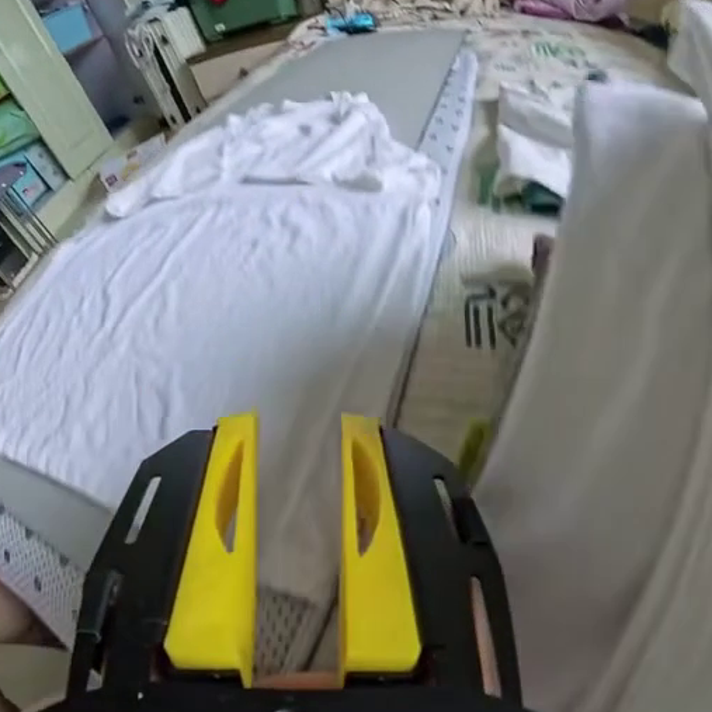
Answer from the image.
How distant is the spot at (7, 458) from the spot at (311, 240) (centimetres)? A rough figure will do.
My estimate is 35 centimetres.
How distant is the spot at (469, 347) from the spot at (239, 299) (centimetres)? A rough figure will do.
My estimate is 19 centimetres.
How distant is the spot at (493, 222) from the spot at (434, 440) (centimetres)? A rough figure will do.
My estimate is 23 centimetres.
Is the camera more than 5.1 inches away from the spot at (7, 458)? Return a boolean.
true
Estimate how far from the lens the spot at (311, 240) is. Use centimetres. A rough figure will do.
Looks like 37 centimetres.
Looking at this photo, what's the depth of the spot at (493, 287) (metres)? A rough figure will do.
I'd say 0.31 metres.
